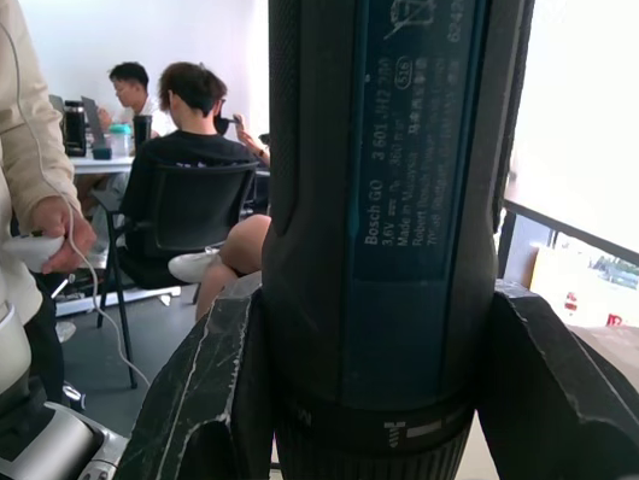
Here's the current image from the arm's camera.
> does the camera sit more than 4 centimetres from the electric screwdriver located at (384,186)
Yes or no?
yes
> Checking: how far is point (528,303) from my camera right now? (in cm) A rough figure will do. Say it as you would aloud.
seven centimetres
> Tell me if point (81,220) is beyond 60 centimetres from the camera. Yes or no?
yes
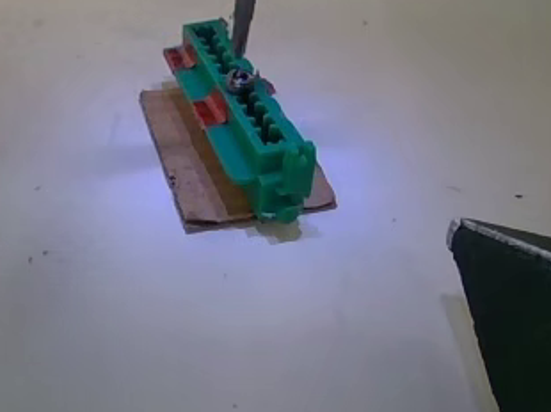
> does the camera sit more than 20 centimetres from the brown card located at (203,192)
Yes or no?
no
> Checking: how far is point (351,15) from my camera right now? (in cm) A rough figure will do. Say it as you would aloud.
eighteen centimetres
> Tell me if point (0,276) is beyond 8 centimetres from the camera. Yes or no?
yes
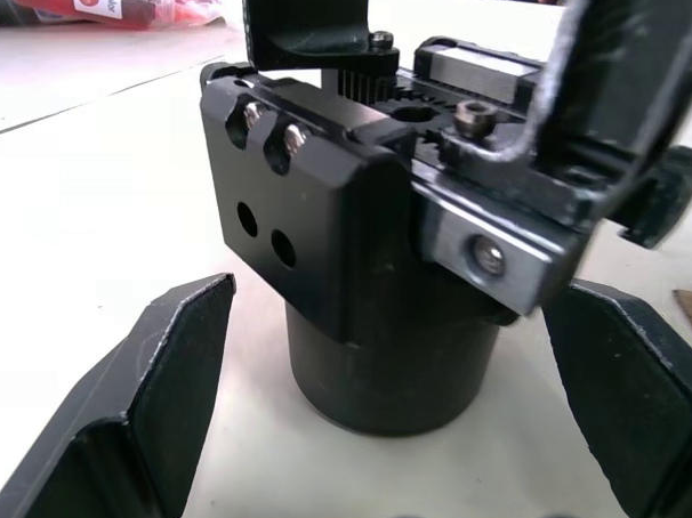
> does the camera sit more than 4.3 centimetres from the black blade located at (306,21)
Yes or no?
yes
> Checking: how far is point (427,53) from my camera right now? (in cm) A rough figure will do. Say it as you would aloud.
eight centimetres
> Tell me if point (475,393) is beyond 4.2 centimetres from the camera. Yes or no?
yes
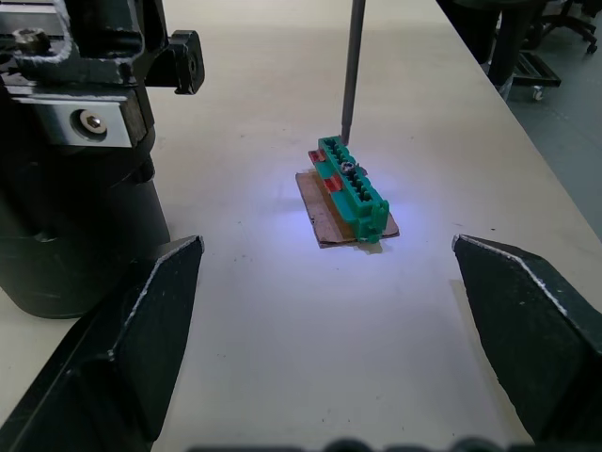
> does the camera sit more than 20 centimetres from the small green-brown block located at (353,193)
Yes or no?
no
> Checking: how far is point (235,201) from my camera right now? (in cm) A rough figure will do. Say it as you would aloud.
fourteen centimetres
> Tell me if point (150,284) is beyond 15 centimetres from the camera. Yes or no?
no
